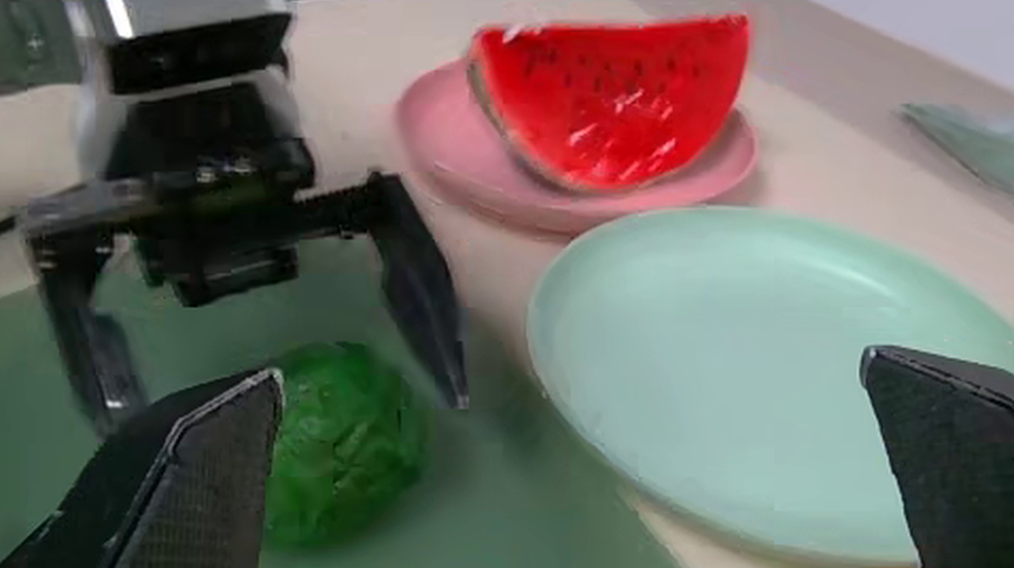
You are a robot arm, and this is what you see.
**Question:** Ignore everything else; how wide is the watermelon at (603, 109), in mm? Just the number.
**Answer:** 80

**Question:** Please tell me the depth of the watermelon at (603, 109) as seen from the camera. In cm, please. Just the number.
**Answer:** 42.3

